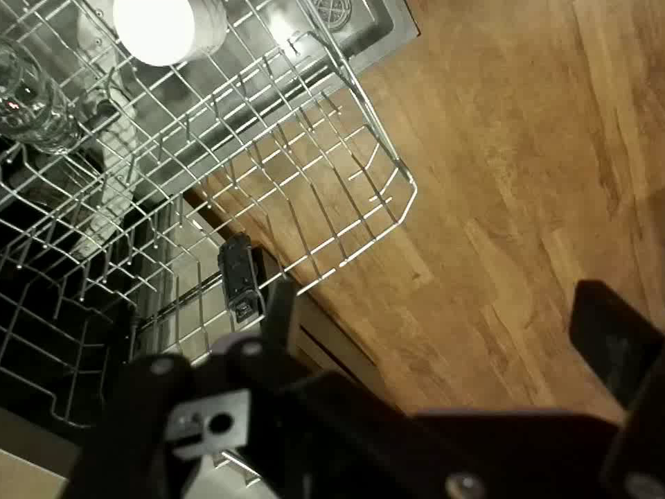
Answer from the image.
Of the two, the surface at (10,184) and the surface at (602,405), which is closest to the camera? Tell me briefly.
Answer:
Going with the surface at (10,184).
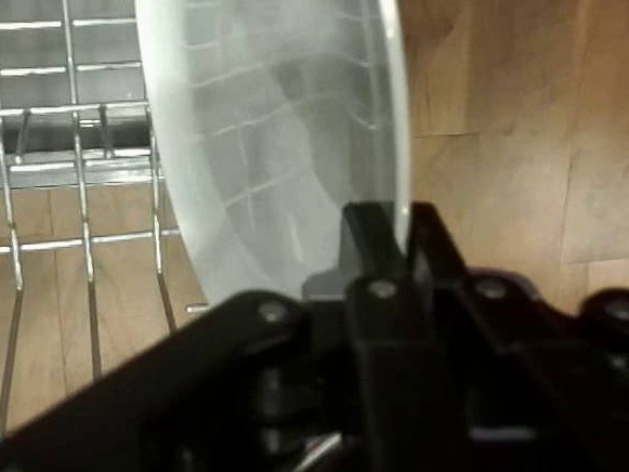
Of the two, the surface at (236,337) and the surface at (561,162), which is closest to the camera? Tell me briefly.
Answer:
Going with the surface at (236,337).
